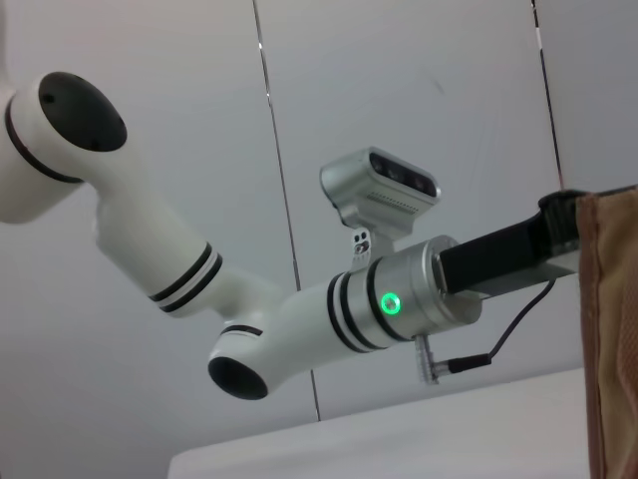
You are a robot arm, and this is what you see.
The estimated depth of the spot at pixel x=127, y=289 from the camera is 30 inches.
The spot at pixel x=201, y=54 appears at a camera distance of 31 inches.
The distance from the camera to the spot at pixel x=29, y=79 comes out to 29 inches.
